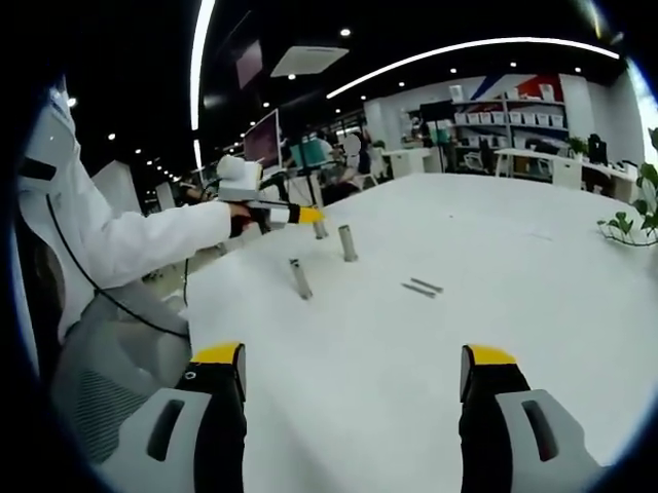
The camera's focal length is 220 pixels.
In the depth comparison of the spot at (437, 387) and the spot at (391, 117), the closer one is the spot at (437, 387).
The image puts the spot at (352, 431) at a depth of 0.135 m.
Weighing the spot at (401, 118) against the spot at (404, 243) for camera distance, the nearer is the spot at (404, 243).
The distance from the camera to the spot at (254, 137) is 0.817 m.
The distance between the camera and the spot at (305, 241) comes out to 0.542 m.
